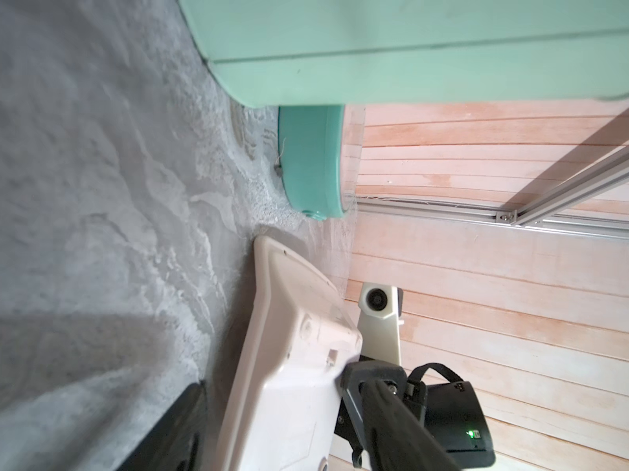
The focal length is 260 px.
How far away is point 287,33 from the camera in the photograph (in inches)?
3.11

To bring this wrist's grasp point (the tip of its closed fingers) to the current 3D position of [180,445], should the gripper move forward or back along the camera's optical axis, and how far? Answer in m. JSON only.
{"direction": "back", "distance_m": 0.031}

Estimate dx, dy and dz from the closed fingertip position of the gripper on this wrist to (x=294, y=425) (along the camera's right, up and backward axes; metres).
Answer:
(-0.001, -0.049, -0.055)

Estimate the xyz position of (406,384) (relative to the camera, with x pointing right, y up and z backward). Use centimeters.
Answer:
(7.9, -12.2, -23.9)

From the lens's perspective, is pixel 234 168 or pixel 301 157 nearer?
pixel 234 168

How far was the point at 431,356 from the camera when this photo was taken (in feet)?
2.31

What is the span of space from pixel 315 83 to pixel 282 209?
10.3 cm

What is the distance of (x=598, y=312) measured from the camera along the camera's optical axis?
655mm

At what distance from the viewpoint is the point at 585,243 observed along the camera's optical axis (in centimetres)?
67.4

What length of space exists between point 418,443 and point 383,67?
9.5cm

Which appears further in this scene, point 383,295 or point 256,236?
point 383,295

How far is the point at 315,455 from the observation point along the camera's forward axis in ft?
0.58

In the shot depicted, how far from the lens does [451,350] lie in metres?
0.70

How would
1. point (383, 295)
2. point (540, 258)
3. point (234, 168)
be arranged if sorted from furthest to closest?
1. point (540, 258)
2. point (383, 295)
3. point (234, 168)

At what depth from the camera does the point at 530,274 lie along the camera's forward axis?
68.8cm

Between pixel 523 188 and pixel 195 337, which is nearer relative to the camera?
pixel 195 337

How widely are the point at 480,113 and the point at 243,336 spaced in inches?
16.03

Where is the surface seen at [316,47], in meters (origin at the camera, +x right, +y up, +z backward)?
(0.000, 0.053, -0.081)

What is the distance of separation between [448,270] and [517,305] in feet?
0.53

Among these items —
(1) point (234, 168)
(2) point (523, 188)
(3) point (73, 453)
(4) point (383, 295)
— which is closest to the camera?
(3) point (73, 453)

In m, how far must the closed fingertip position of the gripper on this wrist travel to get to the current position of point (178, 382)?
0.04

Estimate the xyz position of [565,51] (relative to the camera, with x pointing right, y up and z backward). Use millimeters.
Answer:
(59, 41, -71)

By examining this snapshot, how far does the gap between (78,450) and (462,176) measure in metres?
0.63

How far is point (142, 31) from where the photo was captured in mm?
69

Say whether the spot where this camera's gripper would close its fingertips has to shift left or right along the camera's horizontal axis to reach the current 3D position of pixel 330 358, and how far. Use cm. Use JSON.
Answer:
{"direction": "right", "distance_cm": 2.0}

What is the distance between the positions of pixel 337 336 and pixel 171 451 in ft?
0.43

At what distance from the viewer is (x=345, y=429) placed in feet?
0.72
